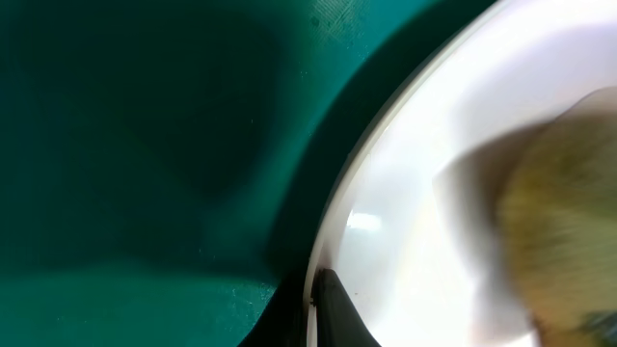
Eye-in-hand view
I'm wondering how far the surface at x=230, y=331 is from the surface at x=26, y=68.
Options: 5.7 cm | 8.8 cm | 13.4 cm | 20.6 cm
8.8 cm

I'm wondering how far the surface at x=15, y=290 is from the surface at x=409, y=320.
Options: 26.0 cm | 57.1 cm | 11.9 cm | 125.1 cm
11.9 cm

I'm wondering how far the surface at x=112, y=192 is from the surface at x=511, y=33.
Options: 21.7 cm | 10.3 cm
10.3 cm

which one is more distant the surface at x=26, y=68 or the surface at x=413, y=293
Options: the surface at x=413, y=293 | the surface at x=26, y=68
the surface at x=413, y=293

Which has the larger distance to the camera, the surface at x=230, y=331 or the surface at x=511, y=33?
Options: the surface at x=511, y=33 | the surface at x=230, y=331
the surface at x=230, y=331

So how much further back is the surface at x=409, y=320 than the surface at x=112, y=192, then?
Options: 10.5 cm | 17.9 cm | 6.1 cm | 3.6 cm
3.6 cm

